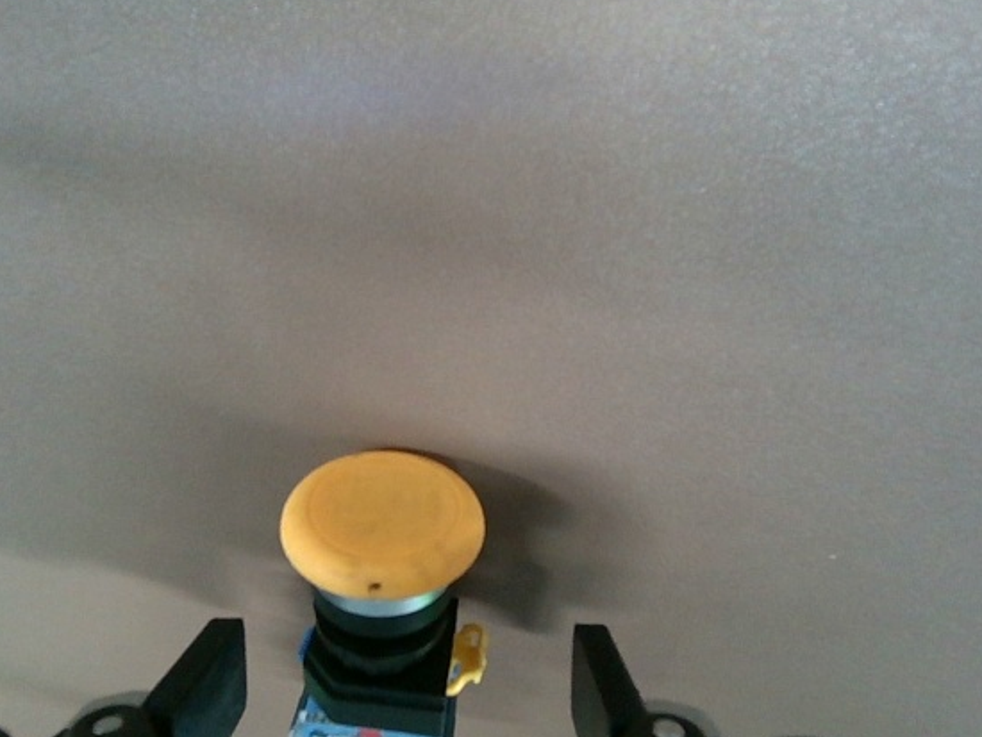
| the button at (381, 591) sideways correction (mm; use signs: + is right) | -2 |
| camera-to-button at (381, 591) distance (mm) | 121 |
